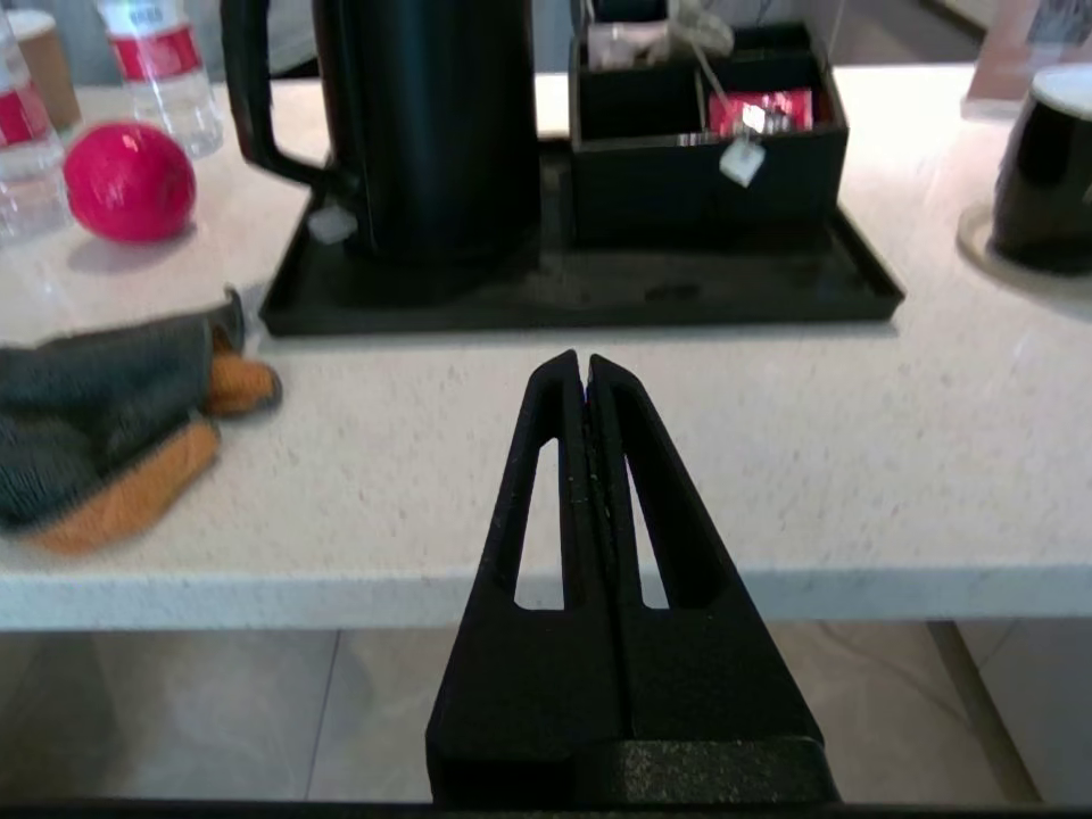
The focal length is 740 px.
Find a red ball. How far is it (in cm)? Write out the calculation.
Position in the image: (126, 166)
Endpoints: (129, 122), (129, 241)
Apparent size = 241 − 122 = 119 px
Physical size ≈ 7.5 cm
Distance = focal length × physical size / apparent size = 740 × 7.5 / 119 = 46.6 cm
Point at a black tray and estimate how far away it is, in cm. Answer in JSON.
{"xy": [774, 274], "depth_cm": 43.3}
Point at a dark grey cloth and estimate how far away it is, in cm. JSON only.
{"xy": [15, 422], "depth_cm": 32.0}
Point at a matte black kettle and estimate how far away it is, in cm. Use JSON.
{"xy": [424, 60], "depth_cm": 38.7}
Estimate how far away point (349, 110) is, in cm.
41.9
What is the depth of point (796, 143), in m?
0.44
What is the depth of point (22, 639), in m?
1.26
